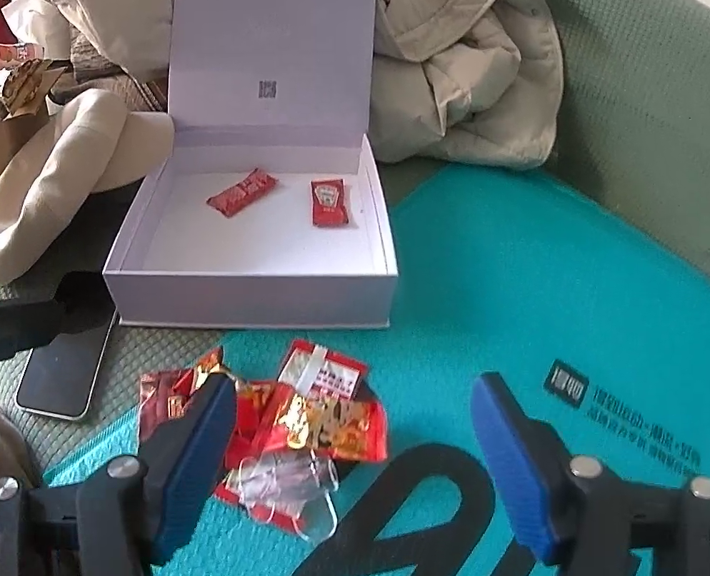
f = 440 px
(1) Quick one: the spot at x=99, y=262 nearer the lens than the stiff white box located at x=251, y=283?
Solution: nope
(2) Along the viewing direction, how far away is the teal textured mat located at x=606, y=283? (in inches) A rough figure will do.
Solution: 17 inches
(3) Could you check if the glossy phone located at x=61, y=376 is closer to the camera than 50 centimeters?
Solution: yep
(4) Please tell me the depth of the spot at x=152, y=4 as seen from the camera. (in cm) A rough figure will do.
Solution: 36 centimeters
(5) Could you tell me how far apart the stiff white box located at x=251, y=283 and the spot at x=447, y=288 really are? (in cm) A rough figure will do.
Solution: 18 centimeters
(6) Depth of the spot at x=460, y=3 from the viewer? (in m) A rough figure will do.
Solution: 0.47 meters
